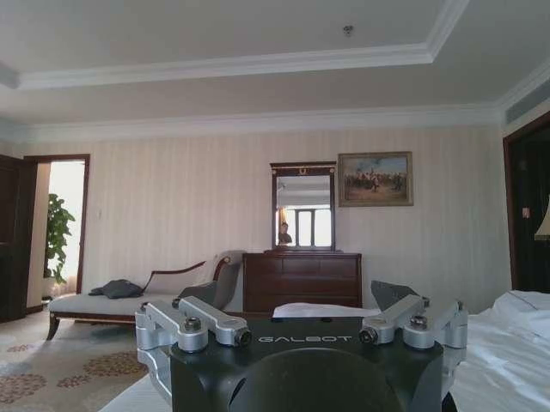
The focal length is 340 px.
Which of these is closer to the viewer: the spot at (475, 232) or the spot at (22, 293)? the spot at (475, 232)
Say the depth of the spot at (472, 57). 2.73 metres
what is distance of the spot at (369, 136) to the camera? 3.76 metres
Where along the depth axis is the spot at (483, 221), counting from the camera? 3.50 metres
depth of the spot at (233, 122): 3.95 metres
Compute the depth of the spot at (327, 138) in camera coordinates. 3.82 metres
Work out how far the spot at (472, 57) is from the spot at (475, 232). 1.73 metres
